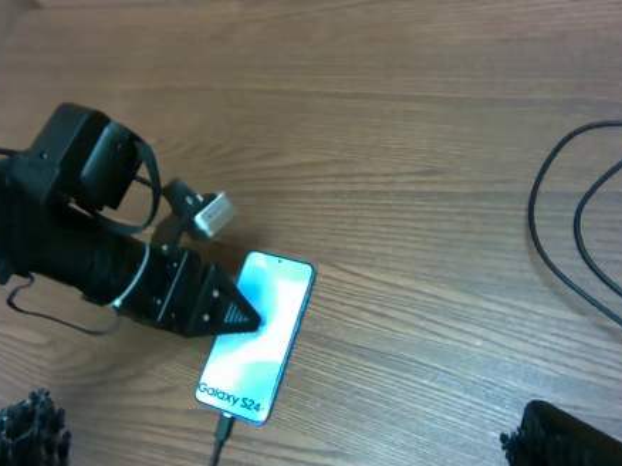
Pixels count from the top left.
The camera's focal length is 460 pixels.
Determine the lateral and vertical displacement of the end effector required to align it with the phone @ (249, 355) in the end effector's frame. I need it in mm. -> 48 left, 201 down
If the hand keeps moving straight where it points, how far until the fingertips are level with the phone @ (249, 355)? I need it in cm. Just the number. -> 29.0
